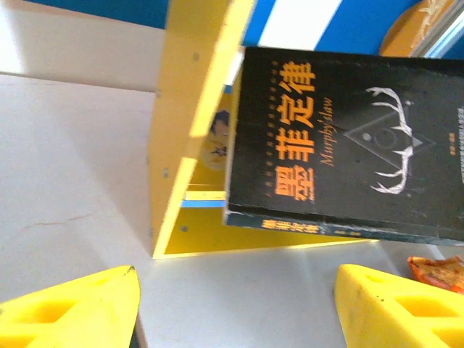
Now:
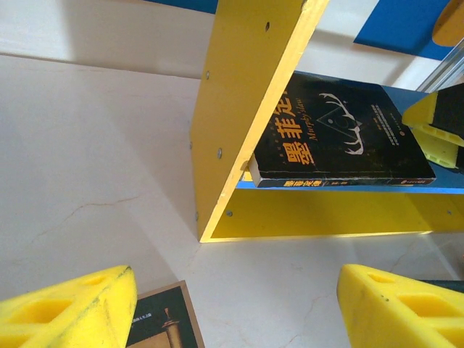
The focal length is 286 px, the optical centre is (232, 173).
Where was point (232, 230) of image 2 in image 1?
[187, 245]
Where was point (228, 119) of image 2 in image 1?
[171, 140]
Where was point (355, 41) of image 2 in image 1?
hidden
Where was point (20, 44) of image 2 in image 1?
out of view
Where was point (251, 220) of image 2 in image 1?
[205, 235]
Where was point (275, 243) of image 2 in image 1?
[230, 256]
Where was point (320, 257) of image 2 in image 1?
[274, 269]
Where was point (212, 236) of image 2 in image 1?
[165, 252]
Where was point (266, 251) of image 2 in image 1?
[220, 265]
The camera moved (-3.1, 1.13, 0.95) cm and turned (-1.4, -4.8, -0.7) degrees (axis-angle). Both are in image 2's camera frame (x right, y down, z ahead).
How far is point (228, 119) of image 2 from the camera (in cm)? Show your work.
In image 1: (171, 140)
Lens distortion: small
With the camera's turn undone = (171, 140) rotated by (1.4, 4.8, 0.7) degrees = (196, 133)
Disparity in x = 196 - 228 = -32 px
Pixels from centre = 196 - 232 = -36 px
Depth = (focal length · move right - pixels from centre · move ahead) / disparity = (286 · (-3.1) - (-36) · 0.95) / (-32) = (-886.6 - (-34.2)) / (-32) = -852.4 / (-32) = 26.6 cm
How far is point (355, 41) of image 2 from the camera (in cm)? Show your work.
In image 1: hidden, so can't triangulate
Depth by eye ≈ 58.6 cm
